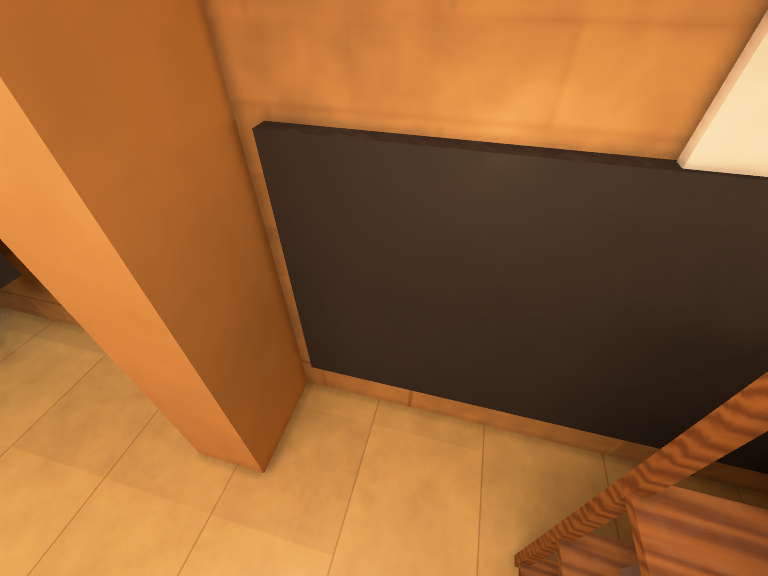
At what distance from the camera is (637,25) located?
68.8 centimetres

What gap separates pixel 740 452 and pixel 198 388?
210.9 centimetres

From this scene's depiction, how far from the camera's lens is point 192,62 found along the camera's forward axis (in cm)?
86.0

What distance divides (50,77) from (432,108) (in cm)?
76.7

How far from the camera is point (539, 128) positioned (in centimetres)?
85.4

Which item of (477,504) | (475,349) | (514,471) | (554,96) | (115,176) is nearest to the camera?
(115,176)

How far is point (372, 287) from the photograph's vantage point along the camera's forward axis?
4.209 ft

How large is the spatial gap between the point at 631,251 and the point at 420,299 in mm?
649

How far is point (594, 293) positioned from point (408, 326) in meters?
0.655

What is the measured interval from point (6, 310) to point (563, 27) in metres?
3.676

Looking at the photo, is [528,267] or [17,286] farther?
[17,286]

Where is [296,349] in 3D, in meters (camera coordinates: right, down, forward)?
(-0.466, 0.327, 1.815)

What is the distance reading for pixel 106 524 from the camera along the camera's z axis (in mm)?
1540

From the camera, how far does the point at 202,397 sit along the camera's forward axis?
3.990 feet

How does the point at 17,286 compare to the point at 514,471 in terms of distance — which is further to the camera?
the point at 17,286

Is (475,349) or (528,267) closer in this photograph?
(528,267)

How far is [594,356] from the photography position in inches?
48.37

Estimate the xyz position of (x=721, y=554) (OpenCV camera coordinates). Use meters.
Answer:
(0.678, 0.535, 0.685)

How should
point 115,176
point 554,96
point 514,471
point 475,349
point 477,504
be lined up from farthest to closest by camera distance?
point 514,471 > point 477,504 > point 475,349 > point 554,96 > point 115,176

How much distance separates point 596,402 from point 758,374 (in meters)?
0.488

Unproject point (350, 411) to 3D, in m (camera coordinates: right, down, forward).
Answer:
(-0.190, 0.701, 1.935)

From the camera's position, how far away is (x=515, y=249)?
1020 millimetres

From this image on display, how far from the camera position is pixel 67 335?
2.327 meters
